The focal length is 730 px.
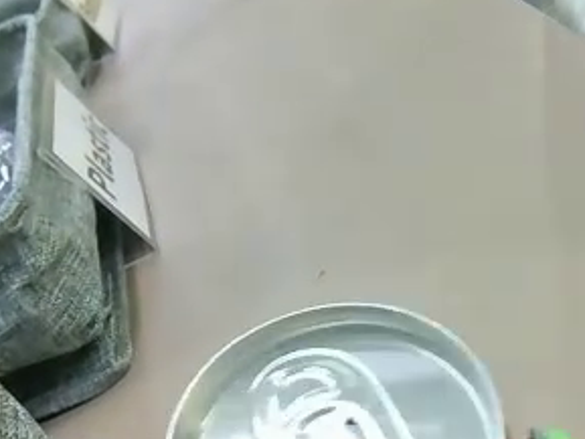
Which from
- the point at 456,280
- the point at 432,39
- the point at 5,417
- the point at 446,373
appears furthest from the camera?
the point at 432,39

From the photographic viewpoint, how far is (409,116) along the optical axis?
0.41 metres

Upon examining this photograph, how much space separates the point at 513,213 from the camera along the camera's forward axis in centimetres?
31.9

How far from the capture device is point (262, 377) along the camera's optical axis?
0.430 feet

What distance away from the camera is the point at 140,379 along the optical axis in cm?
31.8

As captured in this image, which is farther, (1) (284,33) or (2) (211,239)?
(1) (284,33)

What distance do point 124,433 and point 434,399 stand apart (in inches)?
8.07

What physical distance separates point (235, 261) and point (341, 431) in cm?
24.3

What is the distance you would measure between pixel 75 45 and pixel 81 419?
408mm

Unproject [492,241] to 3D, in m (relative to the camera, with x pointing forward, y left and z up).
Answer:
(0.310, -0.087, -0.009)

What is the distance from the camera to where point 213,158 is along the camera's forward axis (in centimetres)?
44.9

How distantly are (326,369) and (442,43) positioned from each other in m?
0.39

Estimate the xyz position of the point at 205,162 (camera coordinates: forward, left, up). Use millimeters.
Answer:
(447, 54, 35)

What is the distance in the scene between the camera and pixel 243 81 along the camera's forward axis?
0.52 metres

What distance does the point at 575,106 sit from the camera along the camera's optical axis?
369 millimetres

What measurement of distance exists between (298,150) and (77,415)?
7.70 inches

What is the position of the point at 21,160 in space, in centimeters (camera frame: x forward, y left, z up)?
(30.0, 11.7, 2.6)

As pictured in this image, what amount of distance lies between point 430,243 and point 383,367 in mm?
198

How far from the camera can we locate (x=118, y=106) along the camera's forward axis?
0.57 m

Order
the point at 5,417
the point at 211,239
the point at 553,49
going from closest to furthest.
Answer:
1. the point at 5,417
2. the point at 211,239
3. the point at 553,49

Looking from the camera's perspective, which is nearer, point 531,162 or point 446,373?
point 446,373

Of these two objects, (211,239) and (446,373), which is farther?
(211,239)

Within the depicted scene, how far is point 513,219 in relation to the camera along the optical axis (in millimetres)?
316
